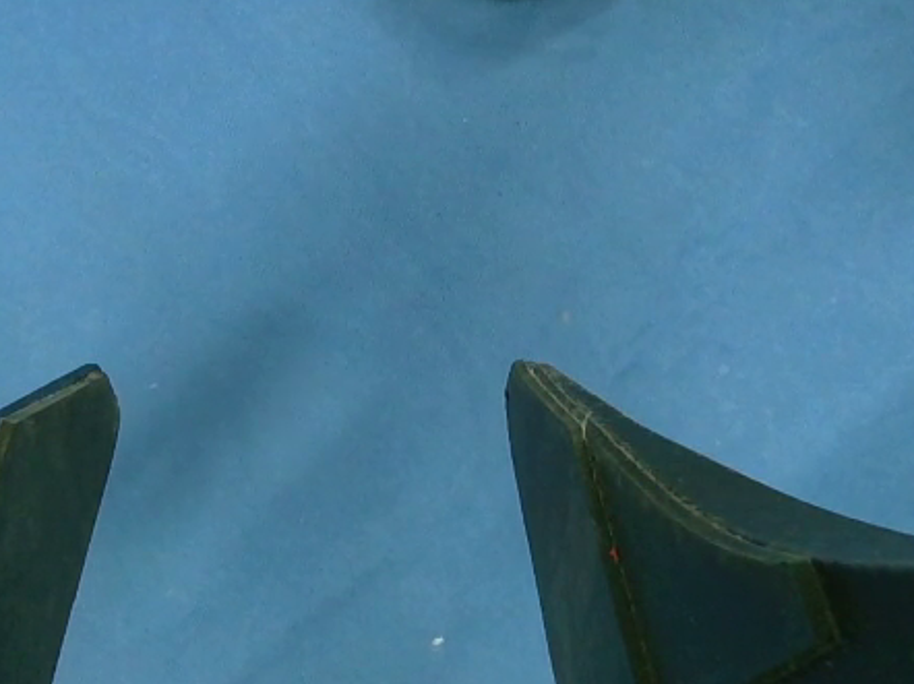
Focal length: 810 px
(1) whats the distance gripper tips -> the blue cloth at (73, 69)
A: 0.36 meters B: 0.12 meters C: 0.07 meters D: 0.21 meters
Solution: B
